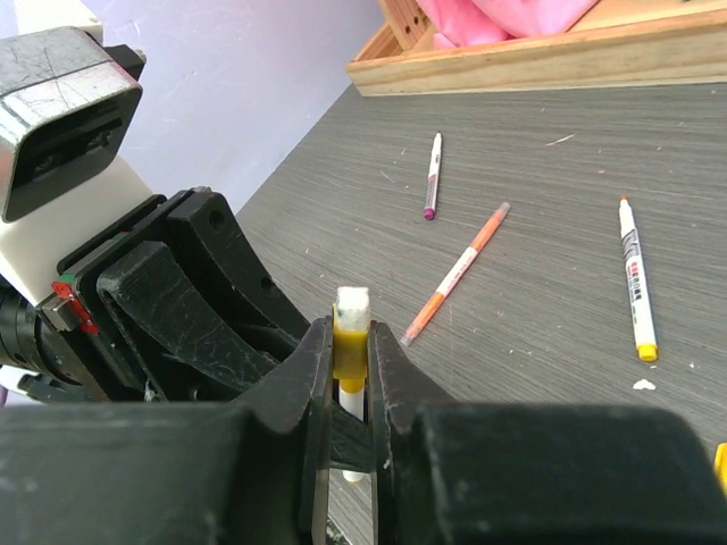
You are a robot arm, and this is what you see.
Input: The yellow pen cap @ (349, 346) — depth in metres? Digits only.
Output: 0.135
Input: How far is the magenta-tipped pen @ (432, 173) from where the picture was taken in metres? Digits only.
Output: 0.469
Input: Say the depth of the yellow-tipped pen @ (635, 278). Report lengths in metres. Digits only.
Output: 0.287
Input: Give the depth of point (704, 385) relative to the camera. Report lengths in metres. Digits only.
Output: 0.243
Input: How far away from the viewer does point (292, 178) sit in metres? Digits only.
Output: 0.658
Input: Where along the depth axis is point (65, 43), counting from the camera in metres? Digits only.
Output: 0.116
